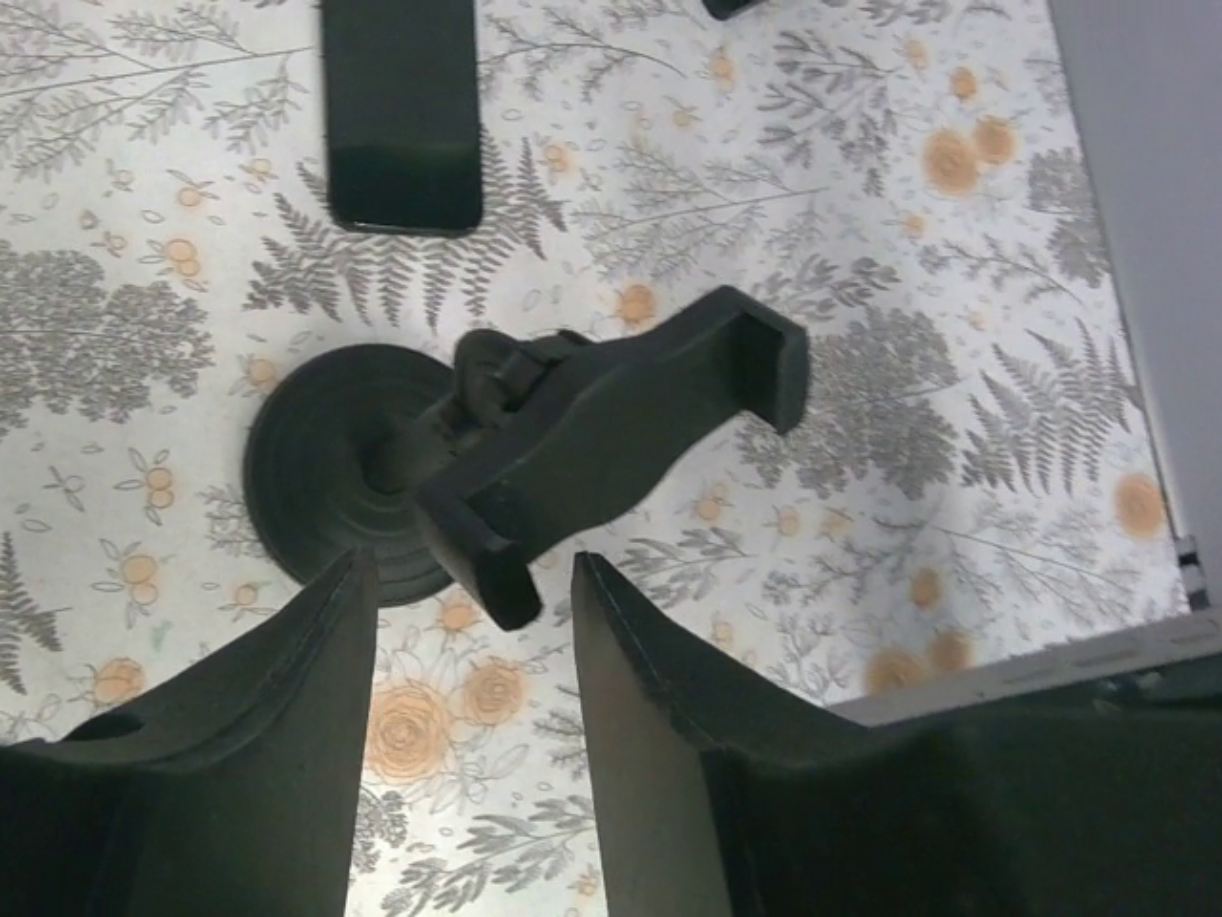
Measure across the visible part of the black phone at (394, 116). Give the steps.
True span ≈ 7.0 cm
Opposite edges: (327, 120), (478, 113)
Span in the image = √((478 - 327)² + (120 - 113)²) = 151 px
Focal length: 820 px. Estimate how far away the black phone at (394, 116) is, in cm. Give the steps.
Depth = focal length × true span / span in the image = 820 × 7.0 / 151 = 38.0 cm
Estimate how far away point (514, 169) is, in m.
0.394
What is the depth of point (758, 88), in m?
0.443
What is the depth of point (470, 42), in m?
0.385
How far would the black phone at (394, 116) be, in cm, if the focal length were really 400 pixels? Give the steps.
Depth = focal length × true span / span in the image = 400 × 7.0 / 151 = 18.5 cm
